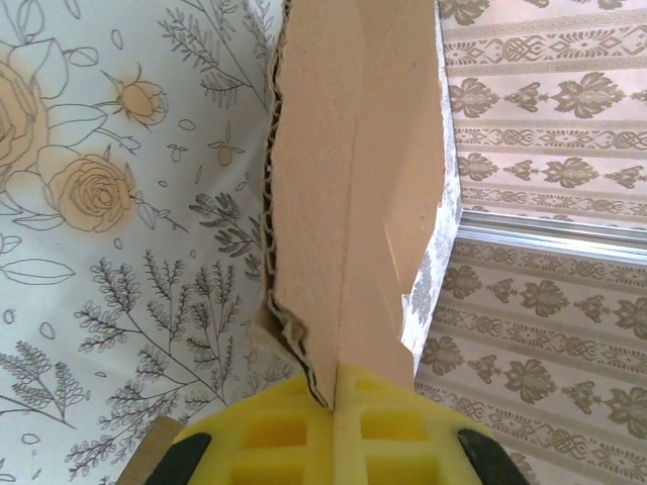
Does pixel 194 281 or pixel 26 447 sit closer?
pixel 26 447

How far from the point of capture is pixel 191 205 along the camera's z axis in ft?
0.574

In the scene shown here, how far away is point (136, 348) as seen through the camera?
0.531 feet

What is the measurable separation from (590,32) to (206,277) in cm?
46.3

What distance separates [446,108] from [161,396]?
18.91 inches

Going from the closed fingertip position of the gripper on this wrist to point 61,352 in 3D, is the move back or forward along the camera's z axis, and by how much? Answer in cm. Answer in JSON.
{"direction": "forward", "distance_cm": 4.2}

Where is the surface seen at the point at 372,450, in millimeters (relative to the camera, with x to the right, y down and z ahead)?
(7, 31, 59)

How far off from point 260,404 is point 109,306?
0.339ft

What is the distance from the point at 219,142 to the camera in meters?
0.183

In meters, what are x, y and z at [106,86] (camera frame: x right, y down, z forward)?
(-0.076, -0.054, 0.134)

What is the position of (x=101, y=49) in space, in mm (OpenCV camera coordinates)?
(-76, -65, 131)

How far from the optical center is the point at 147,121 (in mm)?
150

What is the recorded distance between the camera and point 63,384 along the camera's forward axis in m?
0.138

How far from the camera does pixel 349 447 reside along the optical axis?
59 millimetres

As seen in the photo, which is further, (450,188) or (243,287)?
(450,188)

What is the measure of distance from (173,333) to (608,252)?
71.0 cm

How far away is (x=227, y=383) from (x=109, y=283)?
0.320 feet

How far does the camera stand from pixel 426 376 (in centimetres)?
65.7

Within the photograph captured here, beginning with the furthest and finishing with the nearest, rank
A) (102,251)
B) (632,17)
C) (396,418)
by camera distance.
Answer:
(632,17), (102,251), (396,418)

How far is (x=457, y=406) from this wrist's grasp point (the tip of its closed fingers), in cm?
60.3

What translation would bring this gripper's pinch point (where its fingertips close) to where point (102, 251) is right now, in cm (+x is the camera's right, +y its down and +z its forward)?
(-8.4, -3.1, 4.9)

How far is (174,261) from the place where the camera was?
0.172 m

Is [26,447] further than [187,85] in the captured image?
No

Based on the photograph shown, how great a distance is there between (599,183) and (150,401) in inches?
25.43

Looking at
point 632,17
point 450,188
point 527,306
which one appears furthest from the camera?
point 527,306

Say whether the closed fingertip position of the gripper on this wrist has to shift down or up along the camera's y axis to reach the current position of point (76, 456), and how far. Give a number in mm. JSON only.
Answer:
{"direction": "down", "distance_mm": 46}

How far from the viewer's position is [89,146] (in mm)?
133
